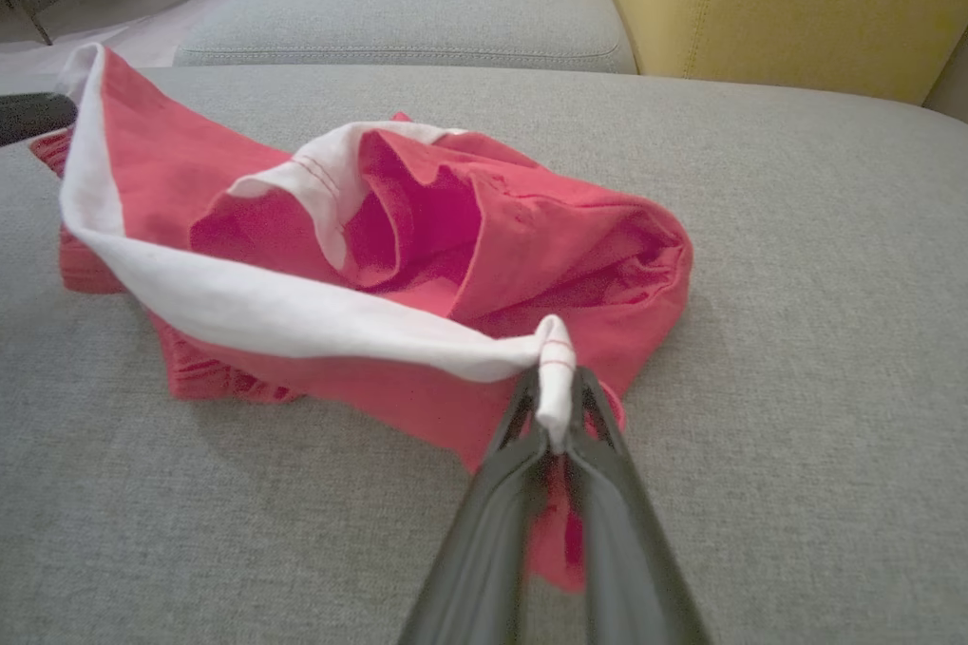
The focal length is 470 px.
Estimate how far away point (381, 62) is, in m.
0.52
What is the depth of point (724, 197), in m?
0.24
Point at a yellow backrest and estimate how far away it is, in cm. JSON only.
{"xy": [844, 26], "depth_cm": 44.9}
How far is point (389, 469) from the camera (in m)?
0.15
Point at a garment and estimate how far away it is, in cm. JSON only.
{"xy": [368, 271], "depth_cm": 14.8}
